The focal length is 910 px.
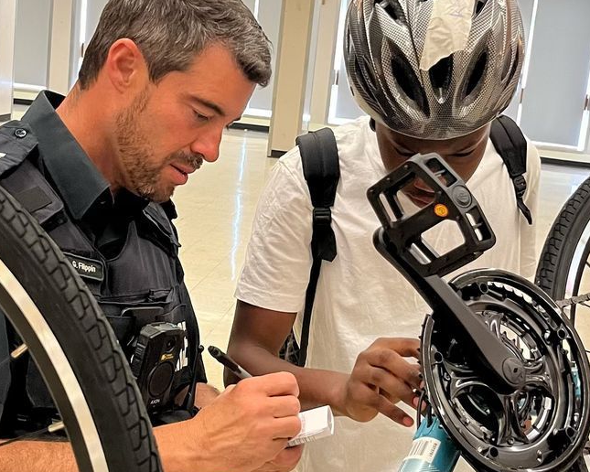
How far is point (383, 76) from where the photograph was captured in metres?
1.23

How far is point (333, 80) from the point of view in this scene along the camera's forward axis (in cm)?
1475

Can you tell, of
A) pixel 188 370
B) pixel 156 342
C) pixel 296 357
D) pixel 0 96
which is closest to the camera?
pixel 156 342

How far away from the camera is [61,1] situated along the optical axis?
14635 mm

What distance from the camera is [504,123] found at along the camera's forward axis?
1.51 metres

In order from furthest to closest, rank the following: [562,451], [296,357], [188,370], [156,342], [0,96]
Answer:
1. [0,96]
2. [296,357]
3. [188,370]
4. [156,342]
5. [562,451]

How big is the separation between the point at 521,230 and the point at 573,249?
159 millimetres

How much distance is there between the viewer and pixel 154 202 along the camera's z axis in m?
1.34

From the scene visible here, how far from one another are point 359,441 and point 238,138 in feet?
40.7

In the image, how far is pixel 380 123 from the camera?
1320 millimetres

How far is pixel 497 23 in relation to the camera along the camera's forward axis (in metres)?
1.23

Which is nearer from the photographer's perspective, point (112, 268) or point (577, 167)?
point (112, 268)

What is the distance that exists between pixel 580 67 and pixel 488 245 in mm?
14179

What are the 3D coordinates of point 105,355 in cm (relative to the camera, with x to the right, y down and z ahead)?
(-15, 9, 70)

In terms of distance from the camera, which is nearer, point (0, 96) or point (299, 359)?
point (299, 359)

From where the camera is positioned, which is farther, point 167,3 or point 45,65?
point 45,65

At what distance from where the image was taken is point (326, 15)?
12.5 m

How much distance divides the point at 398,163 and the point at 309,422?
0.49 meters

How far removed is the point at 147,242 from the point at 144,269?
80mm

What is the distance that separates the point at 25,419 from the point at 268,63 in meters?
0.61

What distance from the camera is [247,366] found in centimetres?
140

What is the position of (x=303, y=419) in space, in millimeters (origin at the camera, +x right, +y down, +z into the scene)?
(9, 195, 966)

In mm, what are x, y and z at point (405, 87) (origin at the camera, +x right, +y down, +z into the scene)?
(146, -197, 1218)
